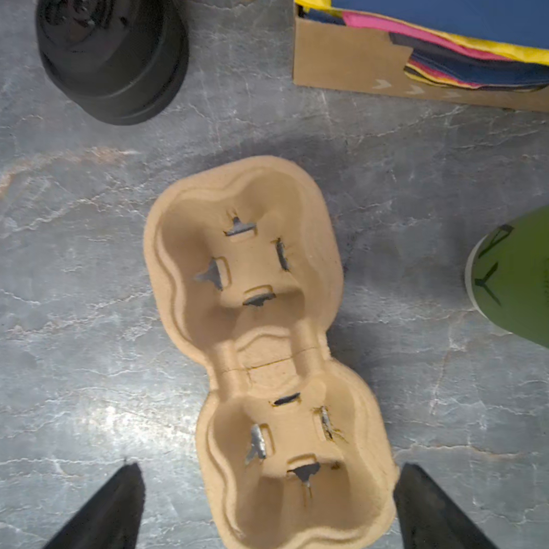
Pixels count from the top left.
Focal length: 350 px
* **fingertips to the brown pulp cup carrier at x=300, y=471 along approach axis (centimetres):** 9
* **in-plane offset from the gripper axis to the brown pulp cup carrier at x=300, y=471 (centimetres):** 2 to the right / 12 down
